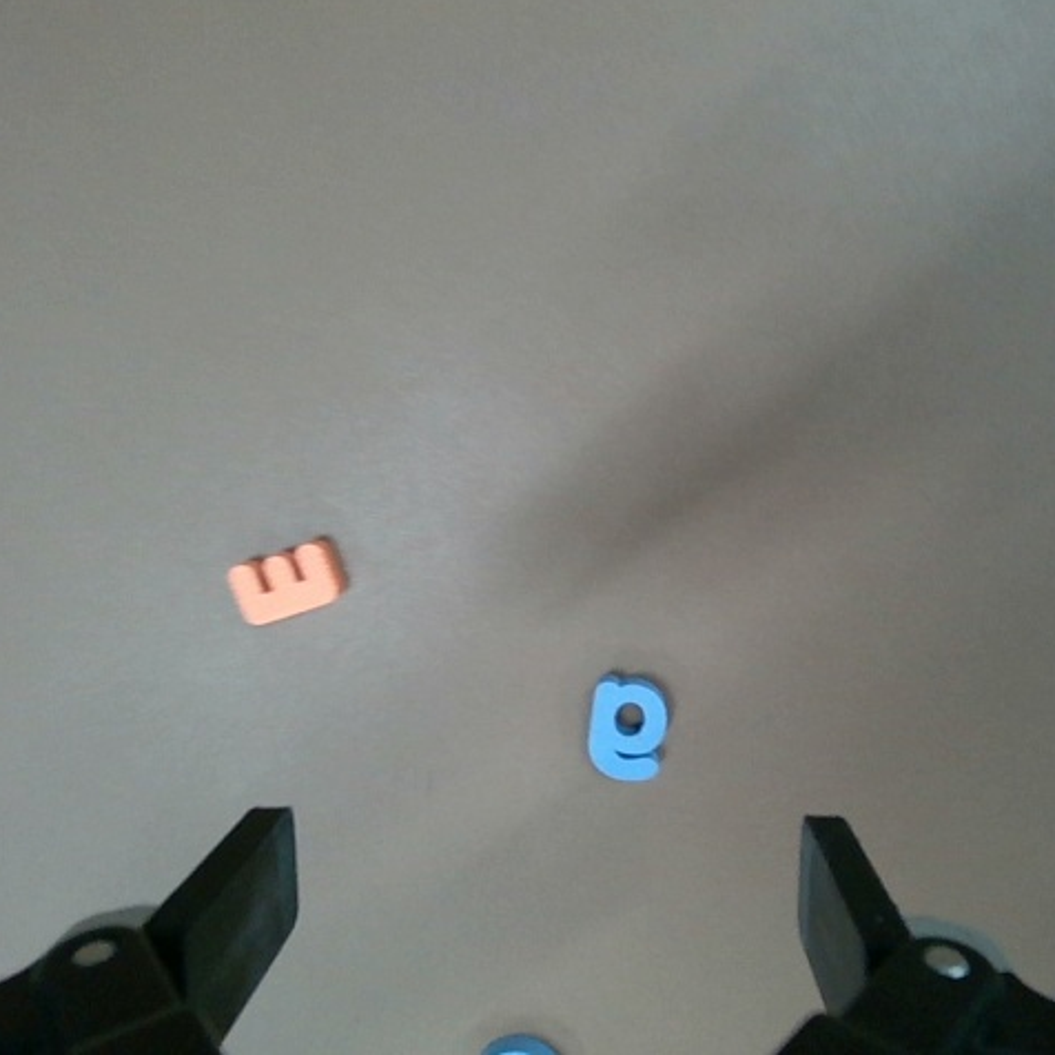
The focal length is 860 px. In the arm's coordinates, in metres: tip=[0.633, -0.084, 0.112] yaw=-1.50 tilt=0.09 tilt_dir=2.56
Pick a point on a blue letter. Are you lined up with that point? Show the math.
Blue letter: pixel (630, 730)
Spot straight below the gripper: (590, 667)
Error right in the image ≈ 0.013 m
Error up in the image ≈ -0.021 m
Image right, in the arm's axes = (cos(yaw), sin(yaw)) = (cos(-1.50), sin(-1.50)) = (0.071, -0.997)
Image up, in the arm's axes = (-sin(yaw), cos(yaw)) = (0.997, 0.071)
Move = error right × image right + error up × image up = 0.013 × (0.071, -0.997) + (-0.021) × (0.997, 0.071) = (-0.020, -0.014) m
Goal = tip + move = (0.633, -0.084) + (-0.020, -0.014) = (0.613, -0.098) m
Length of the move = √((-0.020)² + (-0.014)²) = 0.024 m
Lined up (within 0.02 m)? 0.024 ≥ 0.02, so no
